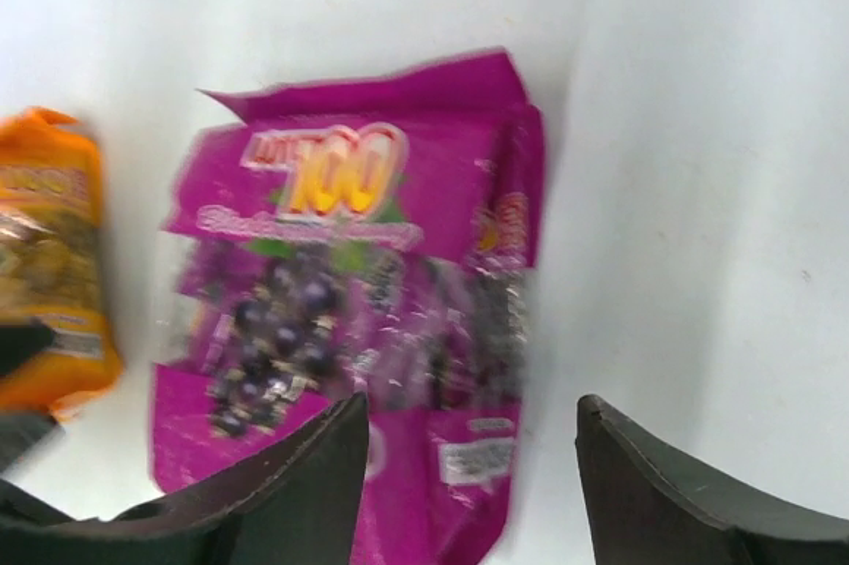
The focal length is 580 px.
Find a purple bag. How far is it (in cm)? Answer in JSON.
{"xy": [362, 218], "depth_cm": 18.5}
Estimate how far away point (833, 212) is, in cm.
18.1
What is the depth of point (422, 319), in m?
0.182
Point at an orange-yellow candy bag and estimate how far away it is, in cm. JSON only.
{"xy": [50, 164], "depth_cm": 28.7}
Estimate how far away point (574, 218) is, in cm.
21.2
